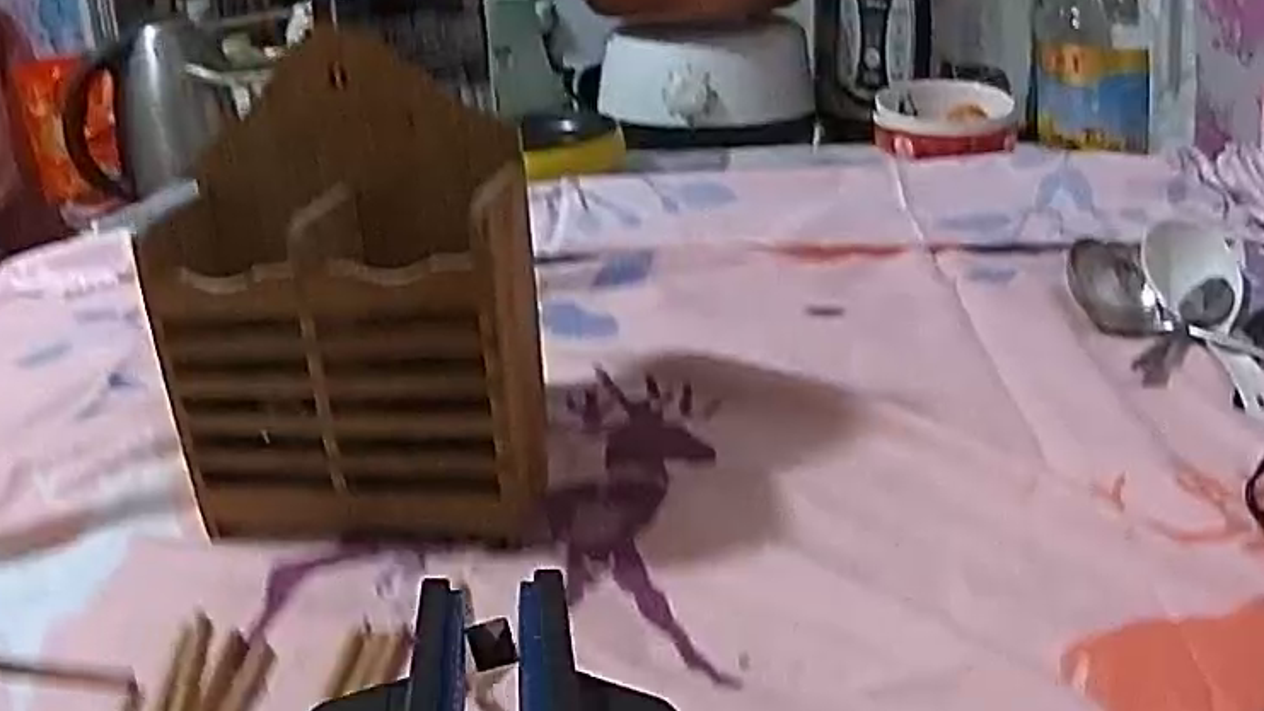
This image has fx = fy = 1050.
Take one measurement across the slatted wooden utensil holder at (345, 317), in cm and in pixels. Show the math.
Actual size ≈ 20.7 cm
Edges: (317, 30), (355, 535)
Size in pixels = sqrt((355 - 317)^2 + (535 - 30)^2) = 506 px
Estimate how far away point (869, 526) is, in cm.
37.6
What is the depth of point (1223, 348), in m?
0.45
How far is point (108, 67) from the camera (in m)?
1.16
